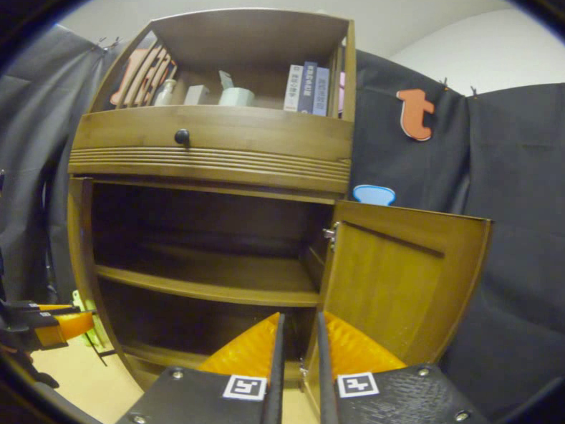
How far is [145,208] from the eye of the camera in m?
0.62

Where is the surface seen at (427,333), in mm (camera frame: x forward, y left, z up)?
(117, -100, -97)

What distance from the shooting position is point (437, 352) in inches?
3.92

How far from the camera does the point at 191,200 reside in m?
0.63

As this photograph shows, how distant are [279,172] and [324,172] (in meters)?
0.06

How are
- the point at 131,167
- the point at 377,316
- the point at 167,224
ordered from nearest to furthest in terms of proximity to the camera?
1. the point at 377,316
2. the point at 131,167
3. the point at 167,224

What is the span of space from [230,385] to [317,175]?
29.2 centimetres

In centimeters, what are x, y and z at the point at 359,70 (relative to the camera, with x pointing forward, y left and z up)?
(72.0, -29.0, 64.5)

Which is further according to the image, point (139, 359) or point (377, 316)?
point (139, 359)

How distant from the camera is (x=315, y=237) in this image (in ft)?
1.60

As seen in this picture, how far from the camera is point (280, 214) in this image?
0.64 meters

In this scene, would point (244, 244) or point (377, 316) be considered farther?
point (244, 244)

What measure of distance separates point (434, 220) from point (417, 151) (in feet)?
2.36

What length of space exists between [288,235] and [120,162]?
479 mm

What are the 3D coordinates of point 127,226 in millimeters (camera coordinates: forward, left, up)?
(540, 434, -42)

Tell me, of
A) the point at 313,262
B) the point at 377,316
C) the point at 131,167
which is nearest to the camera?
the point at 377,316

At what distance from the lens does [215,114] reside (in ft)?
0.98

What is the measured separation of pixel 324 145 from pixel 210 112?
17.7 cm

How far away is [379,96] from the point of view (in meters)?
0.71

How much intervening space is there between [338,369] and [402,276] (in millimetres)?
117

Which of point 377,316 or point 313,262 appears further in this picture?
point 313,262

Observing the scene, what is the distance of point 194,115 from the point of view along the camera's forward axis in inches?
11.62

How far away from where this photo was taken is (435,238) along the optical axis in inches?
5.16
